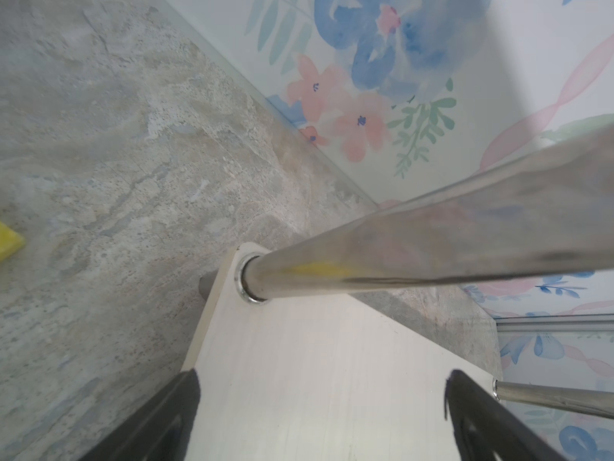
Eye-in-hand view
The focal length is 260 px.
Operator: Which is the closer of the two, the spot at pixel (543, 393) or the spot at pixel (390, 30)? Reply in plain English.
Robot: Looks like the spot at pixel (390, 30).
Operator: Distance from the spot at pixel (264, 174) to the spot at pixel (217, 205) (cm)? Roughly is fine. Reply in plain English.
Robot: Close to 6cm.
Operator: Quick check: how far is the spot at pixel (16, 130) from the spot at pixel (164, 187) (cm)? Roughly is fine. Reply in plain English.
Robot: roughly 8cm
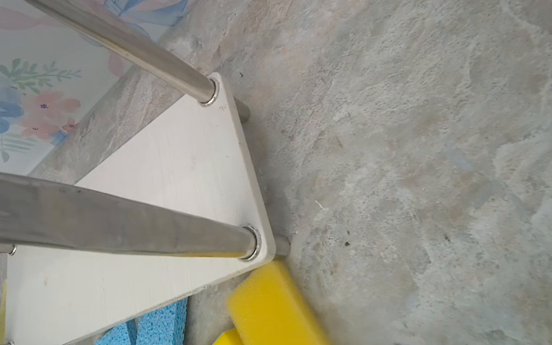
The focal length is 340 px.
Operator: Which is the closer of the two, the spot at pixel (357, 95) or the spot at pixel (546, 115)? Reply in plain English.
Robot: Looks like the spot at pixel (546, 115).
Operator: Distance from the spot at pixel (546, 115) to the spot at pixel (357, 95) (cm)? Roughly is fine. Reply in plain English.
Robot: Close to 14cm.
Operator: Quick check: how far is the spot at pixel (103, 329) from the spot at pixel (513, 144) (cm)? Roughly is fine. Reply in plain English.
Robot: roughly 44cm
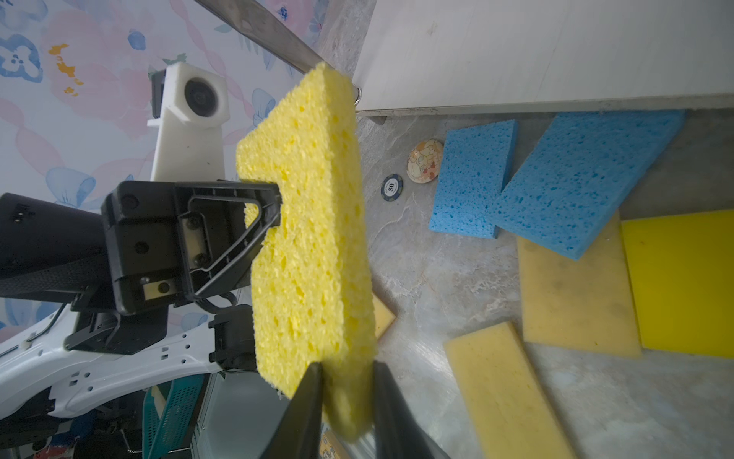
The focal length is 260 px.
Operator: Which is the closer of the two, the spot at pixel (349, 38) or the spot at pixel (630, 313)? Reply in plain English.
Robot: Looks like the spot at pixel (630, 313).
Operator: Distance from the spot at pixel (643, 189) to the spot at pixel (236, 206) (cm)? Roughly is fine. Reply in plain English.
Robot: Close to 31cm.
Operator: Quick check: how far is the spot at pixel (576, 50) from the spot at pixel (630, 313) (cm)? Roughly is fine. Reply in plain English.
Robot: roughly 19cm
